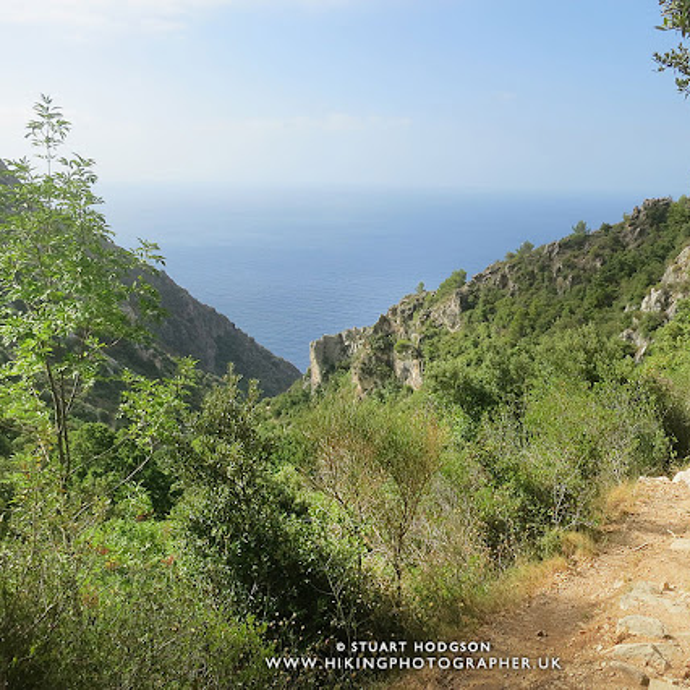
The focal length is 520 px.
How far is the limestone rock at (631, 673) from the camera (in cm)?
379.1
